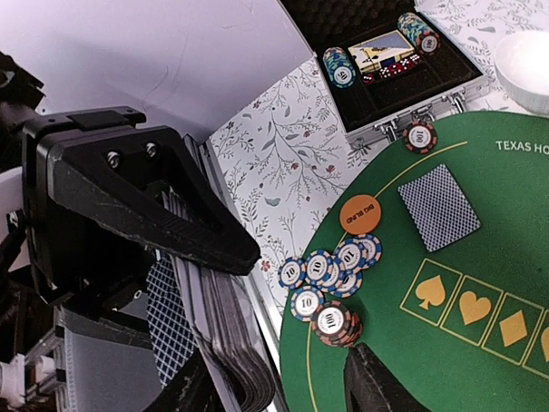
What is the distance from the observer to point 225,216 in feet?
0.377

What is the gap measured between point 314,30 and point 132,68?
1.099ft

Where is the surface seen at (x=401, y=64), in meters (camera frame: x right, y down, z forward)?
(0.182, -0.202, 0.387)

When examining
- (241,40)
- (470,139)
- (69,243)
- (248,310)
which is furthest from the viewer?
(241,40)

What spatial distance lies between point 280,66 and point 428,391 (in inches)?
23.69

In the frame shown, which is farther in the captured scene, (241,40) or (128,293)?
(241,40)

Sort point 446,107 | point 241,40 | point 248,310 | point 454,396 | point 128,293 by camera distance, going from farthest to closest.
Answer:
1. point 241,40
2. point 446,107
3. point 454,396
4. point 128,293
5. point 248,310

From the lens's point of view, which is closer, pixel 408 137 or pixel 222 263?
pixel 222 263

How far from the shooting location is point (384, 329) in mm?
270

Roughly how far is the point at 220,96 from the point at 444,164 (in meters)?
0.458

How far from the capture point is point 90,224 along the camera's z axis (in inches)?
4.87

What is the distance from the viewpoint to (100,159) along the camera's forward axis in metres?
0.094

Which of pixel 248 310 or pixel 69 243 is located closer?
pixel 248 310

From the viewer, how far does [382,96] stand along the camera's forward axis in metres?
0.397

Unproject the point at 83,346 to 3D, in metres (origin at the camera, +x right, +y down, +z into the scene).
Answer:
(-0.395, 0.292, 0.513)

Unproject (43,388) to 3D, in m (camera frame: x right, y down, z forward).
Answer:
(-0.562, 0.445, 0.513)

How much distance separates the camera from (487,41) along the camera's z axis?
34.2 centimetres

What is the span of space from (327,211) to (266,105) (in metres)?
0.260

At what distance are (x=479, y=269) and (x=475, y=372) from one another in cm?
9.6

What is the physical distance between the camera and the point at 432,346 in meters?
0.238

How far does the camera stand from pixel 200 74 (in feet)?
1.823

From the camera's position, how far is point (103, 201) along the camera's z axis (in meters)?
0.089

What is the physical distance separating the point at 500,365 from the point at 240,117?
54.3cm
